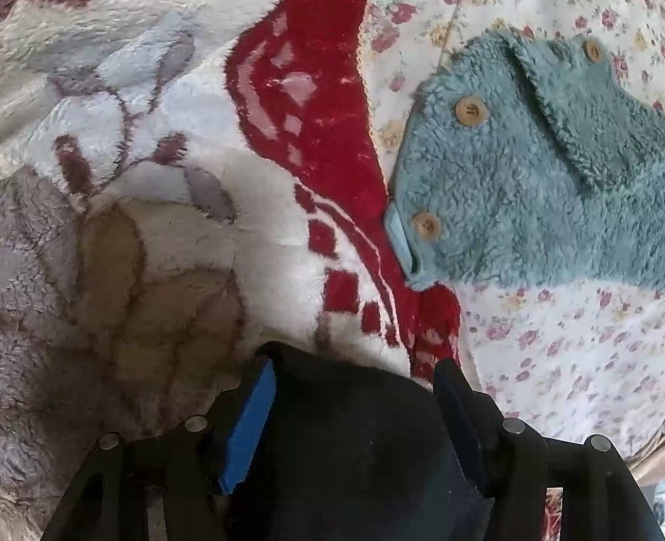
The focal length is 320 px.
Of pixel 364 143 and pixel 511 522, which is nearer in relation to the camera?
pixel 511 522

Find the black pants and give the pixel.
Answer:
(358, 445)

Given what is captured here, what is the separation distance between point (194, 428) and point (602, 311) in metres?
0.495

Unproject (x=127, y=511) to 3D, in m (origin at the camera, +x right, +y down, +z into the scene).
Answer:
(-0.053, 0.058, 0.049)

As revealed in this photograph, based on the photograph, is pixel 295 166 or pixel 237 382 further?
pixel 295 166

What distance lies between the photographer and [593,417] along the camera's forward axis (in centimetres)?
46.0

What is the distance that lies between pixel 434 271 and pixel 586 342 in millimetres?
304

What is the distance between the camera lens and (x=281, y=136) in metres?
0.183

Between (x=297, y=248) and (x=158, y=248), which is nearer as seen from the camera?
(x=158, y=248)

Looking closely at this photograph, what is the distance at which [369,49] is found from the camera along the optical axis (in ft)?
0.753

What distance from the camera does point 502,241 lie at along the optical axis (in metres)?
0.265

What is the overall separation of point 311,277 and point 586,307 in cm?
39.3

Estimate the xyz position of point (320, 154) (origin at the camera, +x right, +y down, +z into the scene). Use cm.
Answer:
(-0.9, -8.1, 21.0)

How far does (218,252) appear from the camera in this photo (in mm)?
126

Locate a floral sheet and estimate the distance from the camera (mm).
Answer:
[564, 353], 355 mm

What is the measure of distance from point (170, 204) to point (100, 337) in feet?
0.197

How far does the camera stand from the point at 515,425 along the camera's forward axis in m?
0.072

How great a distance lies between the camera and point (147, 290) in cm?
9.9

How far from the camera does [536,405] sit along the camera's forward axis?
0.392 metres
